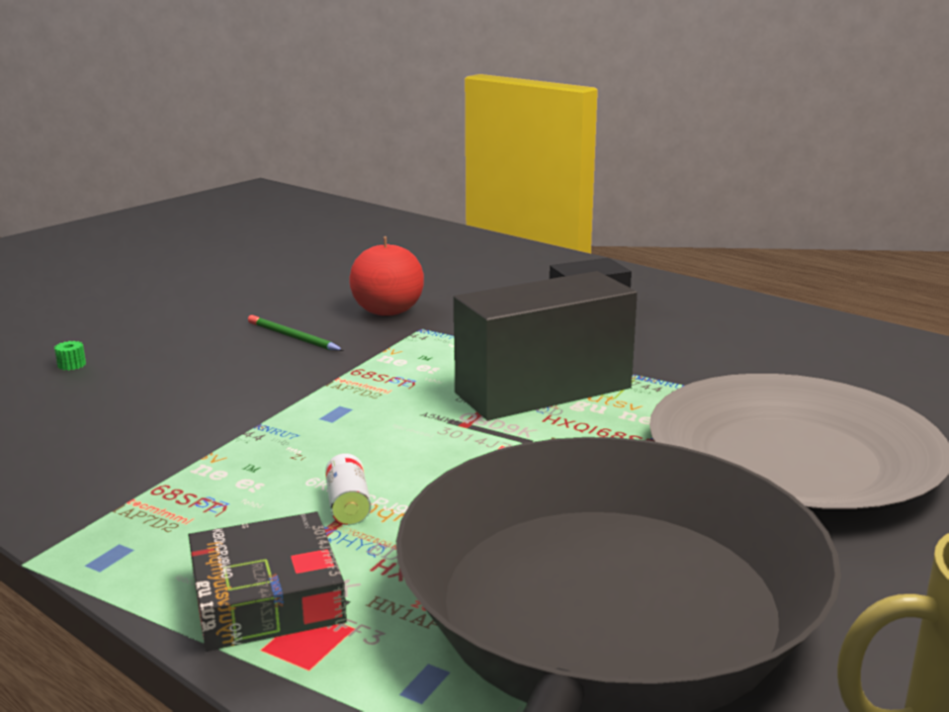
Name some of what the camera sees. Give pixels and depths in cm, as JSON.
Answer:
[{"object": "plate", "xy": [809, 437], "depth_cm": 77.9}, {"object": "box", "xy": [266, 580], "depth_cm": 57.4}]

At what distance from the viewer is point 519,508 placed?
2.210 feet

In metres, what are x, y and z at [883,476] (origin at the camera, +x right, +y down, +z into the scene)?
(0.280, 0.082, 0.723)

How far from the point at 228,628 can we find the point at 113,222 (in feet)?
2.966

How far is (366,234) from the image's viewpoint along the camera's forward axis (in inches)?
50.56

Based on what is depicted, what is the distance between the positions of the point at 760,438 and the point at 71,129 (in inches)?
145.32

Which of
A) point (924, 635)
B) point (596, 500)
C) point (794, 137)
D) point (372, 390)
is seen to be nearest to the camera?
point (924, 635)

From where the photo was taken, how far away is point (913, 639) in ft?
1.873

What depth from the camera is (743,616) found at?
583mm

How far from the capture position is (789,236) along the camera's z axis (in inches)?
153.69

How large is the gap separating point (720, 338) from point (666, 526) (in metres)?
0.343

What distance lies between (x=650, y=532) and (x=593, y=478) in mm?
52

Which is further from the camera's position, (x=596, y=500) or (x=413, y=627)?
(x=596, y=500)

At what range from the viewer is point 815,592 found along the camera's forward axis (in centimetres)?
55.8

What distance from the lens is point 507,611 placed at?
0.588 meters

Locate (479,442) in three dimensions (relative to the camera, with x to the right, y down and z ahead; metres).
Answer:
(0.004, 0.064, 0.783)

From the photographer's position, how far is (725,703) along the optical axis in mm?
521

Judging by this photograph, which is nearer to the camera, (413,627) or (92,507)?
(413,627)
